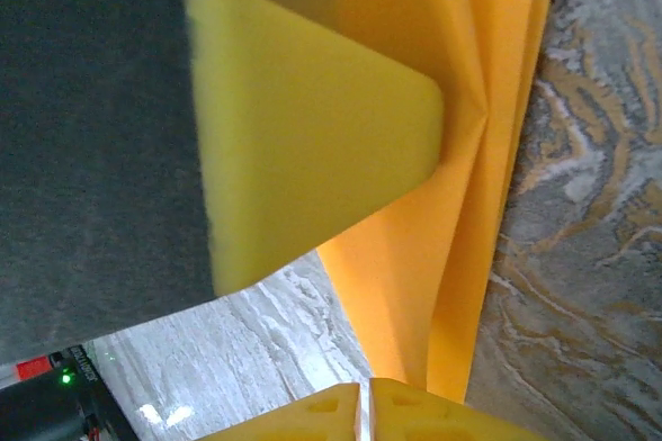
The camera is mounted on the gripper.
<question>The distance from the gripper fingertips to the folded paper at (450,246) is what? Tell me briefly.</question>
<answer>Distance from the claw tips to the folded paper at (450,246) is estimated at 39 mm.</answer>
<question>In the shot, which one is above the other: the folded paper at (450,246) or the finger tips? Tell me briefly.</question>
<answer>The folded paper at (450,246) appears above the finger tips in the shot.</answer>
